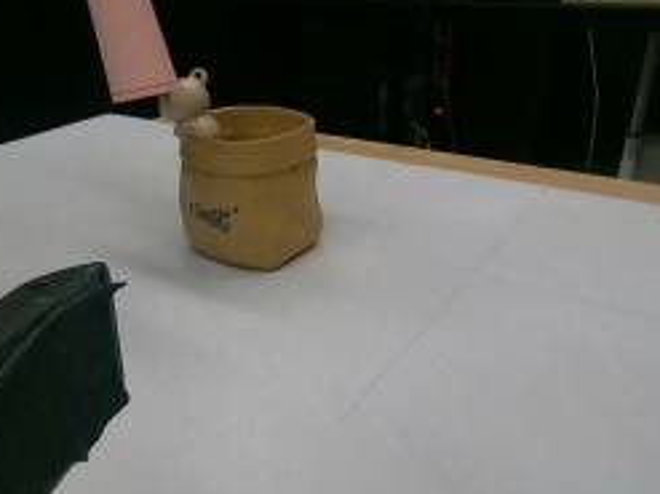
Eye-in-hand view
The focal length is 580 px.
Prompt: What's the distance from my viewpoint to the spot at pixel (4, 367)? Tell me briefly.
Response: About 6.1 cm.

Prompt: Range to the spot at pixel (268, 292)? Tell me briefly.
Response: Maybe 31.2 cm.

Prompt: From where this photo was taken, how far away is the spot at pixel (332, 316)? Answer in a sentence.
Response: Its depth is about 28.7 cm.

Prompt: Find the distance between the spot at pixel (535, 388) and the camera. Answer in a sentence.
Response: I'd estimate 23.0 cm.

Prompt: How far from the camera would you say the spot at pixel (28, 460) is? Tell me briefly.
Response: 6.5 cm.

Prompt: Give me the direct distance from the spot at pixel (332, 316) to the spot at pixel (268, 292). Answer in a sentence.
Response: My estimate is 4.3 cm.

